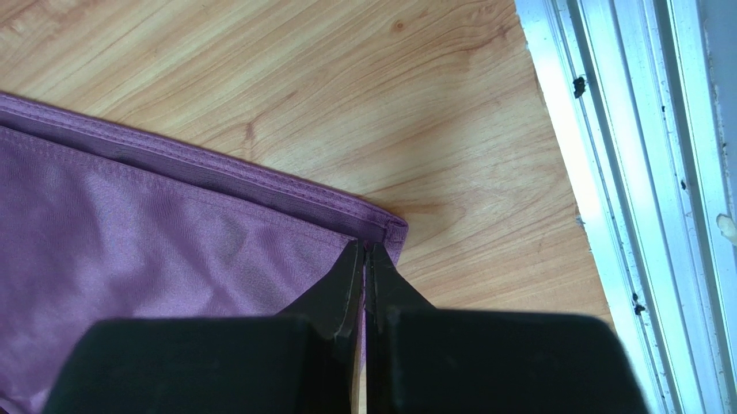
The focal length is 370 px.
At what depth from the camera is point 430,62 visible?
125 millimetres

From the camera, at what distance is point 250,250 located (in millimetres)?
166

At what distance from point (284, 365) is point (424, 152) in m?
0.11

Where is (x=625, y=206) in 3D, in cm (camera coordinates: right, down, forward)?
(11.7, 0.0, 16.5)

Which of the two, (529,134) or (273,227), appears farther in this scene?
(273,227)

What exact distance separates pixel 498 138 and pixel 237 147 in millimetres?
100

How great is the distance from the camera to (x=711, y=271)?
0.633ft

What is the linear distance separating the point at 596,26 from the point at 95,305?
265 millimetres

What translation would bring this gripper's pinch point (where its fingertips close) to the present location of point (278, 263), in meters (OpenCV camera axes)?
(-0.037, 0.009, 0.017)

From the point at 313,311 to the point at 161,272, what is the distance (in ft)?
0.45

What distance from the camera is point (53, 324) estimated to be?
0.21m

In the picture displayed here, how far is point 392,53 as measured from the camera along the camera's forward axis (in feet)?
0.41

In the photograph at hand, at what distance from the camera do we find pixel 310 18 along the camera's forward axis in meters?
0.12

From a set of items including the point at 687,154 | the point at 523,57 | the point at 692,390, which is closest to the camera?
the point at 523,57

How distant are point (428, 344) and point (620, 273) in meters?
0.17

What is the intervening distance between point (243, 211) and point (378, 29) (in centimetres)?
9.0

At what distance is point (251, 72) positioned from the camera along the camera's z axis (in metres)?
0.14

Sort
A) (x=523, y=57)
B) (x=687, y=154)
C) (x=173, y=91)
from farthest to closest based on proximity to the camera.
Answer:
(x=687, y=154)
(x=173, y=91)
(x=523, y=57)

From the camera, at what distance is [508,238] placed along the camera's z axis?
0.15 meters

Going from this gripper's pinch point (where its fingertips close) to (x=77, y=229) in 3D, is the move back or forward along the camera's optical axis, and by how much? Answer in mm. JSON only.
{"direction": "forward", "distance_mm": 28}

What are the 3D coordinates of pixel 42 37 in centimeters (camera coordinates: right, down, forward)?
(-12.3, -6.4, 14.1)

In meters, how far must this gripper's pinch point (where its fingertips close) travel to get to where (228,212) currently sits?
0.06

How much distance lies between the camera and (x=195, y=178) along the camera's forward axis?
0.15 m

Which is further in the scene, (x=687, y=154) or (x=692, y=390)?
(x=692, y=390)

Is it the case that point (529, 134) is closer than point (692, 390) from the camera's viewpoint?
Yes

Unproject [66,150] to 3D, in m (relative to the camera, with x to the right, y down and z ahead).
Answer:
(-0.128, -0.024, 0.158)

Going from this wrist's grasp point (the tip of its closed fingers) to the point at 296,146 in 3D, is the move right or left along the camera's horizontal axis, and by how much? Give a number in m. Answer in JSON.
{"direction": "left", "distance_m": 0.025}
